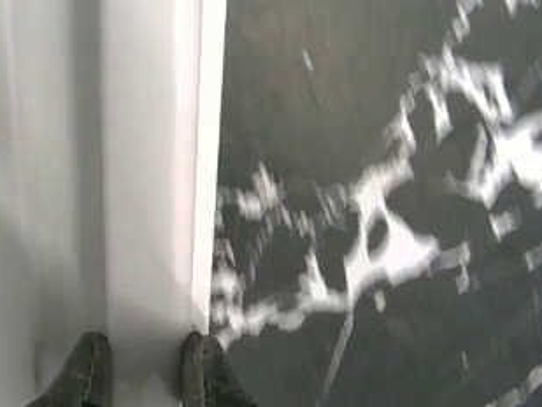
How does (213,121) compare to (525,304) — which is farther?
(525,304)

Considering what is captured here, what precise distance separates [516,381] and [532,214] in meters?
0.05

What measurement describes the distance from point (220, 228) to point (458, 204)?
0.173 feet

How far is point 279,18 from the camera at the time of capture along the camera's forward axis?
14.6 cm

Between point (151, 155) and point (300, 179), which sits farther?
point (300, 179)

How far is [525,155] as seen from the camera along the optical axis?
0.557 ft

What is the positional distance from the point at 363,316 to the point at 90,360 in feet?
0.25

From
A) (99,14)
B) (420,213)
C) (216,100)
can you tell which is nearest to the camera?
(99,14)

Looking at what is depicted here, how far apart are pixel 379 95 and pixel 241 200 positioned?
0.114 ft

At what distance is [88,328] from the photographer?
15.1 centimetres

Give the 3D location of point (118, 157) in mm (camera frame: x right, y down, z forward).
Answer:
(-27, -8, 132)

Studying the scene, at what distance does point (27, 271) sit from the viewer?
0.477 ft

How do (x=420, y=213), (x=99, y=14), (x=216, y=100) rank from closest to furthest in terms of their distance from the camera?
(x=99, y=14) → (x=216, y=100) → (x=420, y=213)

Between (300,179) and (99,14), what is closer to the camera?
(99,14)

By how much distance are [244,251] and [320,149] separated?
0.03 meters

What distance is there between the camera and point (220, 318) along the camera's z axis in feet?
0.56

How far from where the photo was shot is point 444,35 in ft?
0.51

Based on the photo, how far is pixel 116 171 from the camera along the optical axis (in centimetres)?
13.3

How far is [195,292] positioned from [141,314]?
11 millimetres

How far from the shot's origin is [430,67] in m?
0.16

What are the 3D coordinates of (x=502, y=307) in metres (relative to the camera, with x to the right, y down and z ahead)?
(0.054, 0.025, 0.186)

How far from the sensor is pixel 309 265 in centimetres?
16.9

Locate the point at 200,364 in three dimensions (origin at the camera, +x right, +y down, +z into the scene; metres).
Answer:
(-0.011, 0.026, 0.120)
